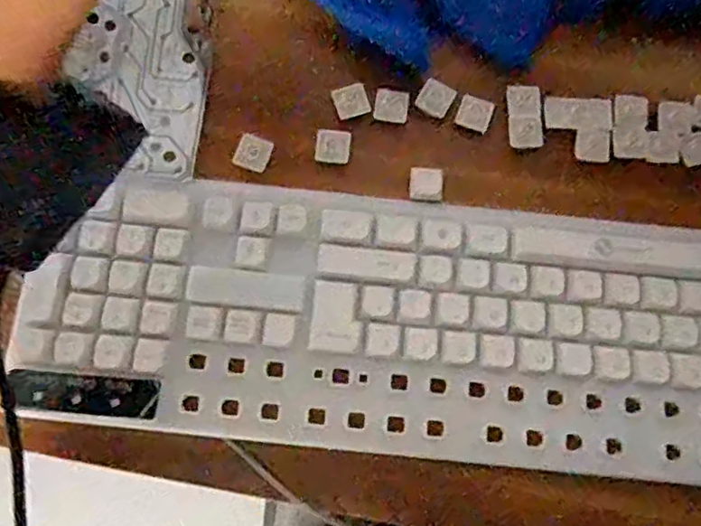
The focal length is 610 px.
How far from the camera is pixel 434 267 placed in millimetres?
306

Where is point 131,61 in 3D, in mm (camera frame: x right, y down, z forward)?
(-120, -110, 331)

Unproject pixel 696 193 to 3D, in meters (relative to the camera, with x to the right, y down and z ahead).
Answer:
(0.187, -0.037, 0.327)

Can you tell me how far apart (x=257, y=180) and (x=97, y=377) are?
0.410 feet

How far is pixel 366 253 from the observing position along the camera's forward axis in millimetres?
308

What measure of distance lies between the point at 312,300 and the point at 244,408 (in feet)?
0.200

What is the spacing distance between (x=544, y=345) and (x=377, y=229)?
0.101m

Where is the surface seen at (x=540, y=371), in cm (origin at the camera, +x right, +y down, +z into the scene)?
(9.3, 5.3, 29.7)

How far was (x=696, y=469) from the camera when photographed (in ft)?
0.952

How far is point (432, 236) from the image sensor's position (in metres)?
0.310

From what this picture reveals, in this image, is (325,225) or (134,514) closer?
(325,225)

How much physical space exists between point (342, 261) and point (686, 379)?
17.8cm

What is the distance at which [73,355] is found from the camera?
0.951 ft

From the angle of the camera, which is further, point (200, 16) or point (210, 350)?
point (200, 16)

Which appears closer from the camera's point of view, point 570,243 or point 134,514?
point 570,243

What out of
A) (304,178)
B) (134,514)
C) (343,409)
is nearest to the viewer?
(343,409)

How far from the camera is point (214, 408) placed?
289 millimetres

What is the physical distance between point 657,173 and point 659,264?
0.178ft

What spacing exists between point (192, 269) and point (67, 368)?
74 mm

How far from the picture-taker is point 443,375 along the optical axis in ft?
0.968

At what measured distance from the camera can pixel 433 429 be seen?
0.290 meters

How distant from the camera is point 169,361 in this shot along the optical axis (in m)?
0.293

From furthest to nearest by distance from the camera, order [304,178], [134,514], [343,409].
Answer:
1. [134,514]
2. [304,178]
3. [343,409]
